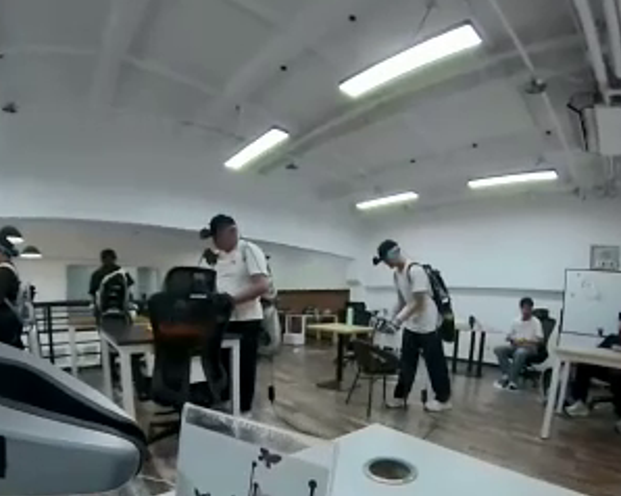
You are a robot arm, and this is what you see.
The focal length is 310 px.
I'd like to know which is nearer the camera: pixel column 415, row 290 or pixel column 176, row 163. It looks like pixel column 415, row 290 is nearer.
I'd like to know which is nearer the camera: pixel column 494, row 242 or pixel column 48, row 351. It looks like pixel column 48, row 351 is nearer.
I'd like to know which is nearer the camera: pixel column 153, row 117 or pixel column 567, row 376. It looks like pixel column 567, row 376 is nearer.
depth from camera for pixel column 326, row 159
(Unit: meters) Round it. 5.0 metres.
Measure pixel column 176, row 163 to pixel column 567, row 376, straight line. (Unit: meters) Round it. ~5.6 metres
